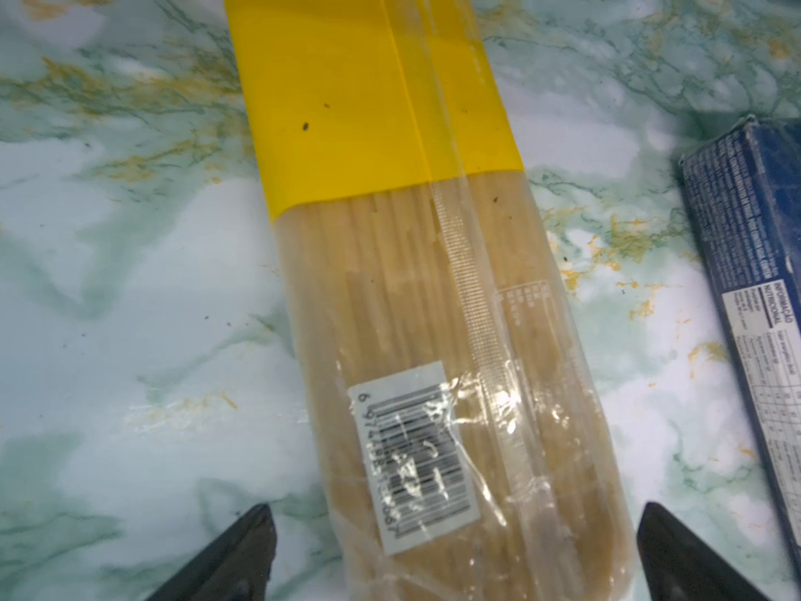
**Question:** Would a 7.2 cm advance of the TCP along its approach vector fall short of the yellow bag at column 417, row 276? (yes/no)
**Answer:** No

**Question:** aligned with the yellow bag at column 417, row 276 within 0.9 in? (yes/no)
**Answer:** No

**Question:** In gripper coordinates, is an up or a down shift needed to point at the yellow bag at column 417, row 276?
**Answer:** Up

